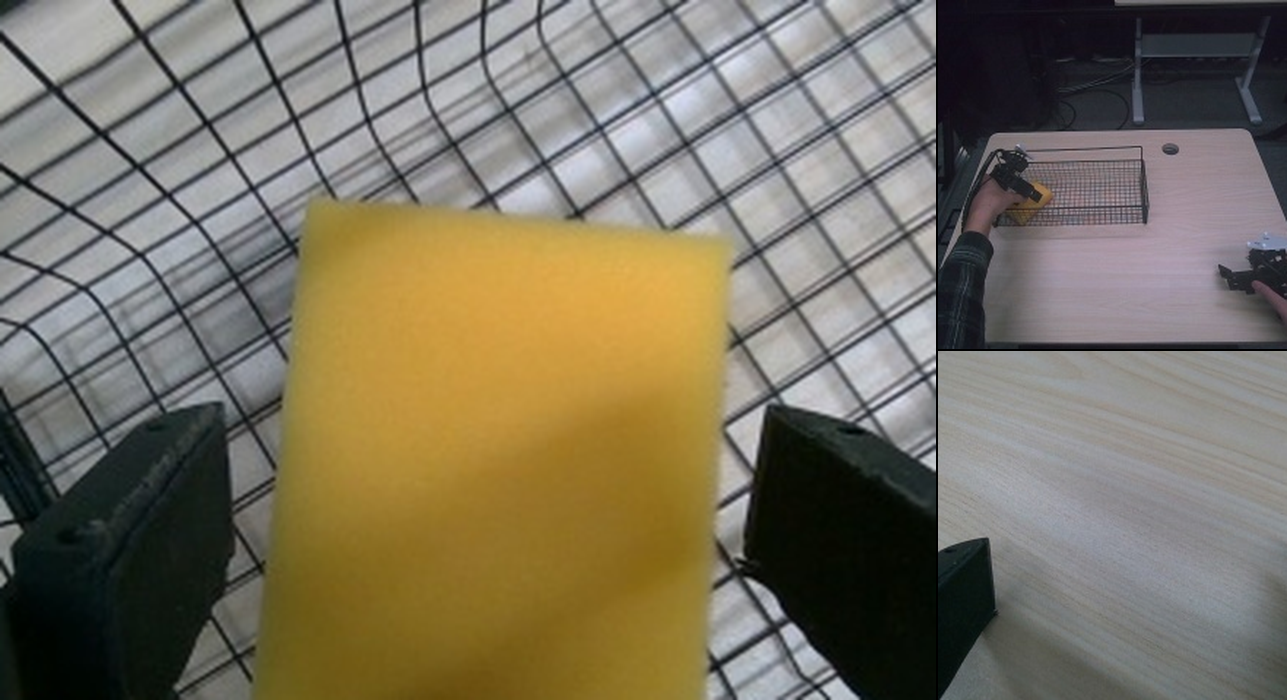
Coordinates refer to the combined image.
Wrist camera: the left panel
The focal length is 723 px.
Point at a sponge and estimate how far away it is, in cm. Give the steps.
Position in the image: (496, 532)
Edges: (275, 497), (709, 523)
Size in pixels = √((709 − 275)² + (523 − 497)²) = 435 px
True size ≈ 6.3 cm
Depth = focal length × true size ÷ size in pixels = 723 × 6.3 ÷ 435 = 10.5 cm
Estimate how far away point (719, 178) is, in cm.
14.6
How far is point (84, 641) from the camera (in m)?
0.064
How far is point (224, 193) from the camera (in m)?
0.147
